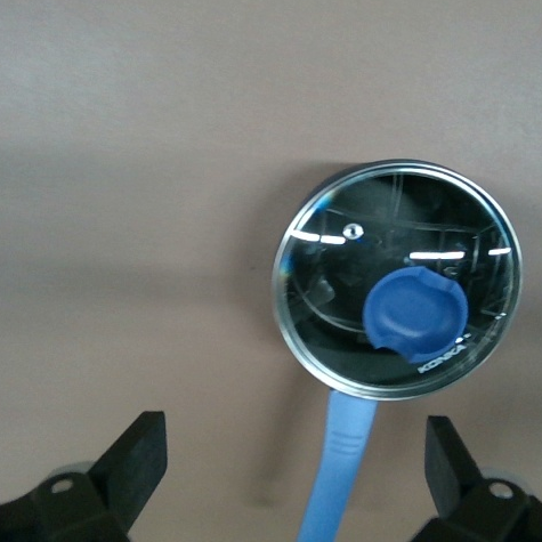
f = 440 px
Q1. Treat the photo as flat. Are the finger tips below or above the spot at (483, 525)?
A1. Above.

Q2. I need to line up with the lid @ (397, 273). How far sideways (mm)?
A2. 52 mm right.

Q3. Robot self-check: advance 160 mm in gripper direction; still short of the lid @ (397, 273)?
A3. Nope.

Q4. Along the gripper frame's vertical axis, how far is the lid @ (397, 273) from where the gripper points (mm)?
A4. 54 mm up.

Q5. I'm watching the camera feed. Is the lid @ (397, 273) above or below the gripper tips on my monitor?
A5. Above.

